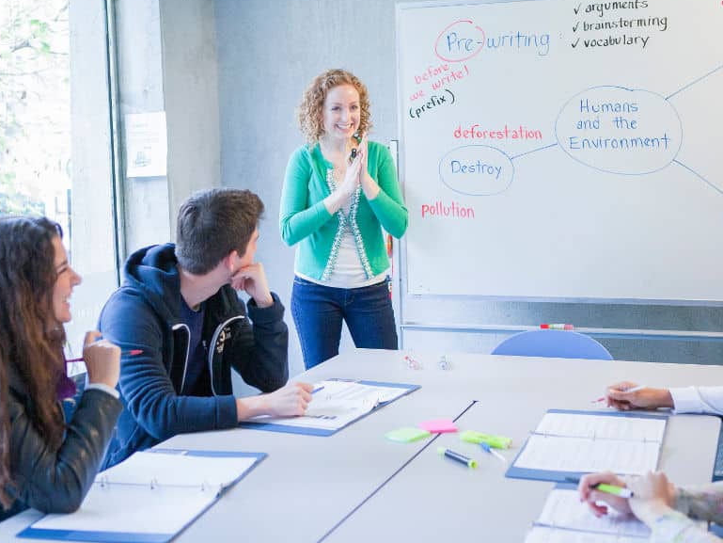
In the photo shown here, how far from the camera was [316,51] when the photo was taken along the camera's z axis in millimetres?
4090

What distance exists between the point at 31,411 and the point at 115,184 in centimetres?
256

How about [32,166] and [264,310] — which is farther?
[32,166]

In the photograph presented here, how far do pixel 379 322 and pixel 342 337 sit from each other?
109 centimetres

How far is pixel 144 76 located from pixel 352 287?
147cm

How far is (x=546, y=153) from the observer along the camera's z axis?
347 cm

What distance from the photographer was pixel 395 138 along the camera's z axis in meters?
3.88

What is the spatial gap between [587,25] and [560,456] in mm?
2173

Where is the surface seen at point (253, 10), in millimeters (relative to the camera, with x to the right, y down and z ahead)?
(-500, -1204, 4173)

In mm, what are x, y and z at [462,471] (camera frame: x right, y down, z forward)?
(182, 361, 1633)

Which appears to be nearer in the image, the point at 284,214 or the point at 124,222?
the point at 284,214

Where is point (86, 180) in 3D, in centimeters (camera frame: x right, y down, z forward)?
(-115, -38, 378)

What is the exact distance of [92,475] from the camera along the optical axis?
146cm

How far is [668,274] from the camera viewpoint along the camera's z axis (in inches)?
132

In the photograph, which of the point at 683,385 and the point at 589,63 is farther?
the point at 589,63

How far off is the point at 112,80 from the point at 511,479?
2.90m

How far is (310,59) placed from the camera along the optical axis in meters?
4.11

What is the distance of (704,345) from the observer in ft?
11.8

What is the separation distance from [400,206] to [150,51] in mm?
1421

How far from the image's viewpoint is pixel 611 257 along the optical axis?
11.2 feet

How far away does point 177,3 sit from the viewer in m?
3.95

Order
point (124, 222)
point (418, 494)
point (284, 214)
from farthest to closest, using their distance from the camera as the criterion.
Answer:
point (124, 222) → point (284, 214) → point (418, 494)

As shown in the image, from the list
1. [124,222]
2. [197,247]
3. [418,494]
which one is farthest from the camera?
[124,222]
